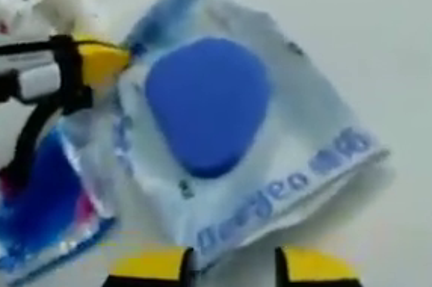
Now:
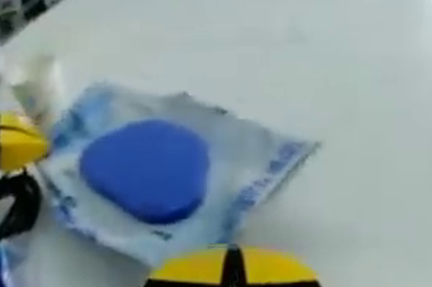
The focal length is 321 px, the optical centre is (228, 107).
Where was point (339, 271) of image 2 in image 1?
[415, 31]
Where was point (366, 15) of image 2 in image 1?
out of view
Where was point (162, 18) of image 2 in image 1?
out of view
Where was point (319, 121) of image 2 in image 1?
out of view
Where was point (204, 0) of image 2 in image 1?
out of view
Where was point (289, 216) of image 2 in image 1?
[347, 3]
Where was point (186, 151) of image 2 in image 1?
moved
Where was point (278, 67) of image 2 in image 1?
out of view
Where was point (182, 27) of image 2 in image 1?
out of view
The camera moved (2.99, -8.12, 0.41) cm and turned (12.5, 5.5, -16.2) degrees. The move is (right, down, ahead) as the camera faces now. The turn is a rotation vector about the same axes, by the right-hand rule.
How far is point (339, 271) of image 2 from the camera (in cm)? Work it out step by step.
Match in image 1: (415, 31)
Lens distortion: too large to triangulate
Estimated depth ≈ 17.7 cm
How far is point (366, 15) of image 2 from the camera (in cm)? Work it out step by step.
Match in image 1: out of view, so can't triangulate
Estimated depth ≈ 47.0 cm
